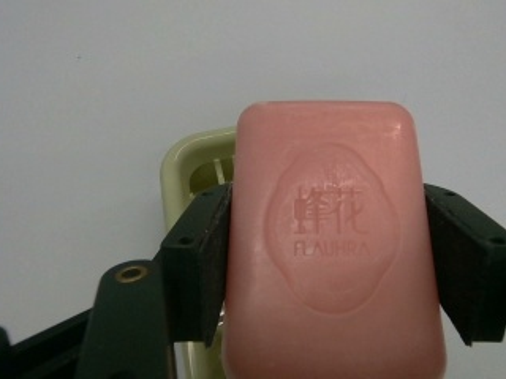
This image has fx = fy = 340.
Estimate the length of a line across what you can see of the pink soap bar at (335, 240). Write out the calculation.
Physical size: about 4.6 cm
Endpoints: (231, 240), (429, 240)
Apparent size = 429 - 231 = 198 px
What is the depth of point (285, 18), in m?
0.253
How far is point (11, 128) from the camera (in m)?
0.195
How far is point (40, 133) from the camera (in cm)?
19.4
